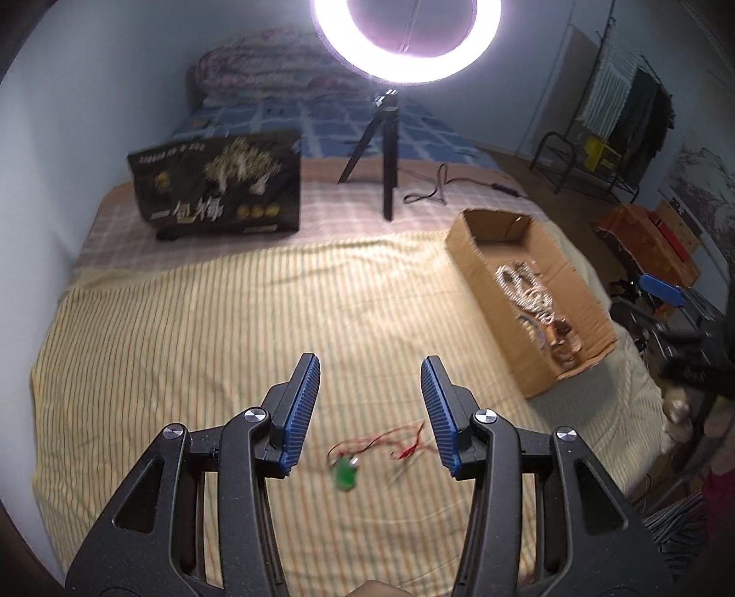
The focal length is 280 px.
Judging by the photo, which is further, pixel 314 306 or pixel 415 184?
pixel 415 184

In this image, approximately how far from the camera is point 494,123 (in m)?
1.657

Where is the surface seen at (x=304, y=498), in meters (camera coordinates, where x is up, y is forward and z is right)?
(-0.174, 0.186, -0.053)

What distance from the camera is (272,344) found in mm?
271

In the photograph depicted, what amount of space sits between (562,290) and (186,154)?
553 millimetres

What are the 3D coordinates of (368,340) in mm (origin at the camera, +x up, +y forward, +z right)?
(-53, 291, 1)

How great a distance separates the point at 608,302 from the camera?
40.7 cm

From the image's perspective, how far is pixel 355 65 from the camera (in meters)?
0.271

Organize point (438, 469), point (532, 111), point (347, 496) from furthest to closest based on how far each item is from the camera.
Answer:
1. point (532, 111)
2. point (438, 469)
3. point (347, 496)

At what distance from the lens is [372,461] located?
8.50 inches

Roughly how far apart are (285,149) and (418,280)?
230mm

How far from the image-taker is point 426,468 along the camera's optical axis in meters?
0.216

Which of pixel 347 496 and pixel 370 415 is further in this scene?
pixel 370 415

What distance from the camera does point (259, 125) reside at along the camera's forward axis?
2.215 ft

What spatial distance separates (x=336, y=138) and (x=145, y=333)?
635 mm

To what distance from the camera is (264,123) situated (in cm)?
68.5

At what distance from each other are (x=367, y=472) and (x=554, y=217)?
5.394 feet

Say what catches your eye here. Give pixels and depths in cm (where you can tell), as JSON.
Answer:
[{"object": "clothes rack", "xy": [619, 106]}, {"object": "cardboard box", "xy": [496, 331], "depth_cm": 30.8}, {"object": "thin red cord", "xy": [394, 441]}, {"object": "white bead necklace", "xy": [524, 285]}, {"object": "green pendant", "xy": [345, 473], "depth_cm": 20.6}, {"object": "tripod", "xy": [386, 152], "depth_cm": 39.0}]
